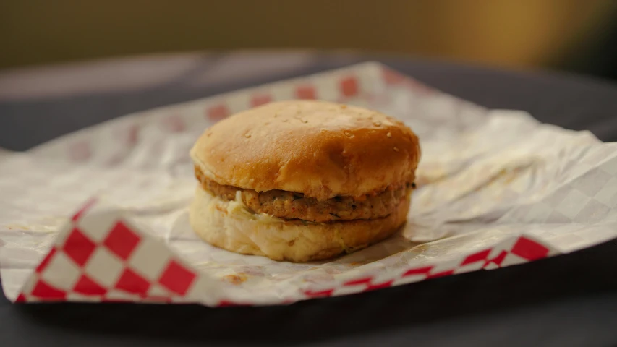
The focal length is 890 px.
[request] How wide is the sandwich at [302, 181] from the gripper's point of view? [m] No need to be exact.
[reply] Something like 0.10 m.
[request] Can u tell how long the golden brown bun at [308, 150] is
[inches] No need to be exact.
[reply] 4 in or so.
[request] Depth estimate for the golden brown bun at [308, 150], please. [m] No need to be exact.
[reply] About 0.40 m from the camera.
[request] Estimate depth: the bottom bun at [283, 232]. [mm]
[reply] I'd estimate 404 mm.
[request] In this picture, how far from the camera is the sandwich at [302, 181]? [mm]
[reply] I'd estimate 395 mm.
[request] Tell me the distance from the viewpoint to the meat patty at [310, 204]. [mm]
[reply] 402 mm from the camera.
